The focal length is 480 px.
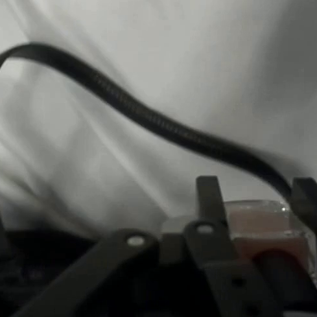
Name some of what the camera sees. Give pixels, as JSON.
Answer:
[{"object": "bottle", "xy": [262, 224]}]

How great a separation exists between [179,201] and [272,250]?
0.621 feet

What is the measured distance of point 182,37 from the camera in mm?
284

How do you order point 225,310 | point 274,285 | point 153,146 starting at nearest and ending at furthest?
point 225,310, point 274,285, point 153,146

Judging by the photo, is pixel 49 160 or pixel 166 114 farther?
pixel 49 160

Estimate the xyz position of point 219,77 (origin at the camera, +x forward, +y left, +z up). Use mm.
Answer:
(289, -37, 50)

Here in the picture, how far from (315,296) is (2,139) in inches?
10.10

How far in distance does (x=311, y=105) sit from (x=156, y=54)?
100 mm

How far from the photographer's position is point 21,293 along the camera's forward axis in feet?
0.93

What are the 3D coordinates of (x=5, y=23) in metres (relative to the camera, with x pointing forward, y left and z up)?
(0.298, 0.096, 0.085)

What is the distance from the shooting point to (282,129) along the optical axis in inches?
11.62

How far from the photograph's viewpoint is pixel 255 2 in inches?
10.58

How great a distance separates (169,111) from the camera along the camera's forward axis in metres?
0.30

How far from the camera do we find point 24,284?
10.34 inches

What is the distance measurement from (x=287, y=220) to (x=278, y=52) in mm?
151

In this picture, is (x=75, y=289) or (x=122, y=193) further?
(x=122, y=193)

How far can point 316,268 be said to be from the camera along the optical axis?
143mm

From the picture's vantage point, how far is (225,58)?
0.28 m
